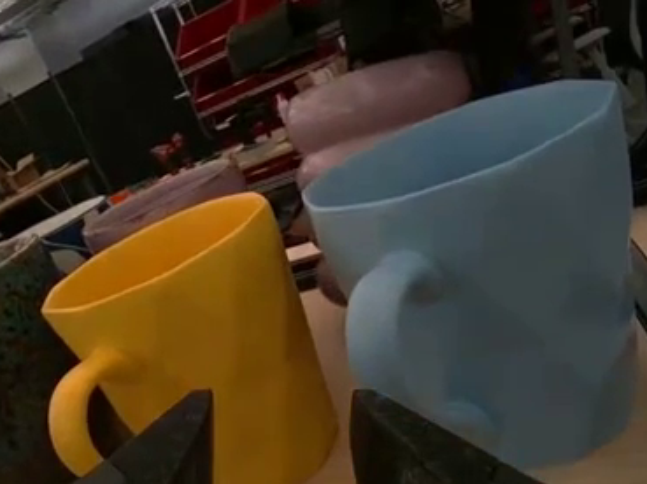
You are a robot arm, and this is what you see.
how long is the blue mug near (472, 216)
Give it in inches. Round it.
5 inches
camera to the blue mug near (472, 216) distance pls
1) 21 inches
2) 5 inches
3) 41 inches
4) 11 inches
2) 5 inches
